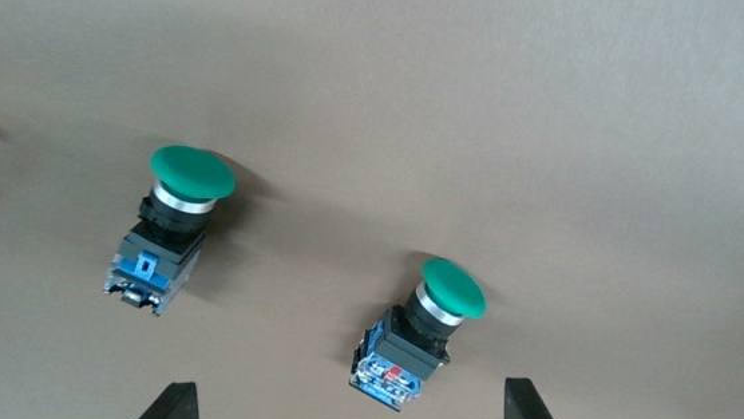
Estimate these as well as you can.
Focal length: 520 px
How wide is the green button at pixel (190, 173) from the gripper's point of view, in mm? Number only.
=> 37
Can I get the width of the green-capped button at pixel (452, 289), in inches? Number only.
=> 1.5
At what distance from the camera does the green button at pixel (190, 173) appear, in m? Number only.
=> 0.235
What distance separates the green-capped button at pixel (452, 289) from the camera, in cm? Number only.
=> 25.6
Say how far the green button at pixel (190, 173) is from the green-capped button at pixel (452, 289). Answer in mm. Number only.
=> 136
